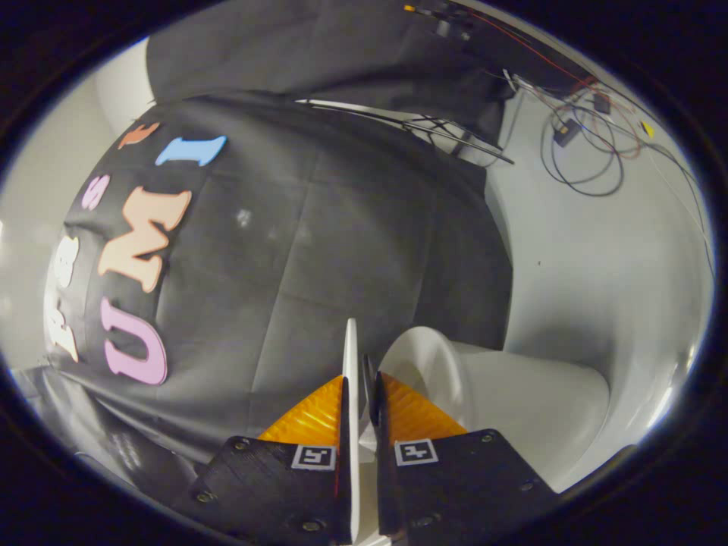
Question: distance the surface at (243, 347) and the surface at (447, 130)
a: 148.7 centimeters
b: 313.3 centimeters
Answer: a: 148.7 centimeters

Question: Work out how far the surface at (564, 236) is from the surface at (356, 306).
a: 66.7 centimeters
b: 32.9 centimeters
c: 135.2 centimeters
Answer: a: 66.7 centimeters

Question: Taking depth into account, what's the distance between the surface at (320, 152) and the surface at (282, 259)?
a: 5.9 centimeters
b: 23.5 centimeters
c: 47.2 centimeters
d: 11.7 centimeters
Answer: c: 47.2 centimeters

